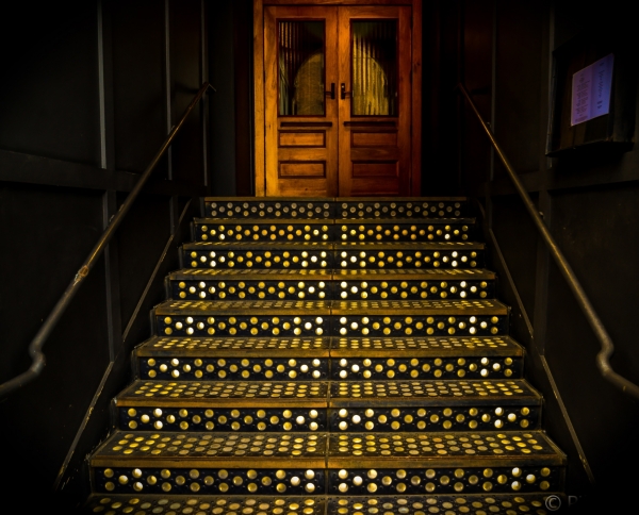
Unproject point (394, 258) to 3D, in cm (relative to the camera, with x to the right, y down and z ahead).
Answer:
(50, 0, 339)

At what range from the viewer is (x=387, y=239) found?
3.68 meters

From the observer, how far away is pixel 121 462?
217 cm

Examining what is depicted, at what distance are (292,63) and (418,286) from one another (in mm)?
3402

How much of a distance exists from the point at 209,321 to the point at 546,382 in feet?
5.90

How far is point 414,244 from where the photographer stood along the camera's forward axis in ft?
11.4

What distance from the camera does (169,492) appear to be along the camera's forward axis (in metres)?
2.16

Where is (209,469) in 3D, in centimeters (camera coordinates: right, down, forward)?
(-47, 90, 214)

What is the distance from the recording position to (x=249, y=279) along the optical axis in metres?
3.13

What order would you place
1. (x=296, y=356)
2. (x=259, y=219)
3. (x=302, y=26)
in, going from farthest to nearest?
(x=302, y=26) → (x=259, y=219) → (x=296, y=356)

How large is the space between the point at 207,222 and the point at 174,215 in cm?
33

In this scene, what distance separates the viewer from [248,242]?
367 cm

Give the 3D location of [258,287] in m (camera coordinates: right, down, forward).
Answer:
(-0.38, 0.19, 3.15)

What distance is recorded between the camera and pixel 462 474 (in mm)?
2133

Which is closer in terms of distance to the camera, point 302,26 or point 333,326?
point 333,326

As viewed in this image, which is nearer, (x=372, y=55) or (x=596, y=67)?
(x=596, y=67)

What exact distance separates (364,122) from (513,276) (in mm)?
3096

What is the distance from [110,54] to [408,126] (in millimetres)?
3630

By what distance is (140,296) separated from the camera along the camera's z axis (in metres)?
2.86

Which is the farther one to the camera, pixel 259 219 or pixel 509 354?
pixel 259 219

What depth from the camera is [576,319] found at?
86.4 inches

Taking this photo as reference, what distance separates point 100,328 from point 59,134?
0.92m

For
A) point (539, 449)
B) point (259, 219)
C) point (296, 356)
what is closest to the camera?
point (539, 449)
